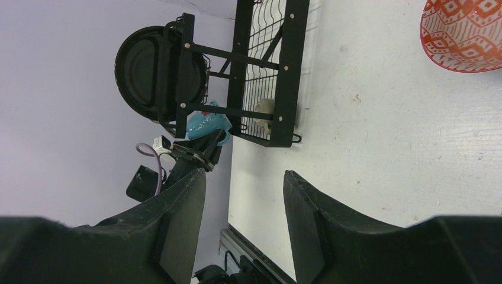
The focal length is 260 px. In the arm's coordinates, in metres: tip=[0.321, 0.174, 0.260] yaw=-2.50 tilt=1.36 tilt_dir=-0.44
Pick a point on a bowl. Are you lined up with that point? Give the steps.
Bowl: pixel (460, 23)
Going straight down, the gripper lands at: (476, 177)
Offset right in the picture ~ 0.015 m, ignoring height (the point only appears left of the landing spot because of the viewpoint)
Offset up in the picture ~ 0.155 m
Picture right, in the arm's axes = (cos(yaw), sin(yaw)) = (cos(-2.50), sin(-2.50)) = (-0.801, -0.598)
Picture up, in the arm's axes = (-sin(yaw), cos(yaw)) = (0.598, -0.801)
Move = offset right * picture right + offset up * picture up = 0.015 * (-0.801, -0.598) + 0.155 * (0.598, -0.801) = (0.081, -0.133) m
New position = tip + move = (0.321, 0.174) + (0.081, -0.133) = (0.402, 0.041) m
Length of the move = sqrt(0.081**2 + (-0.133)**2) = 0.156 m
Lined up (within 0.02 m)? 0.156 >= 0.02, so no
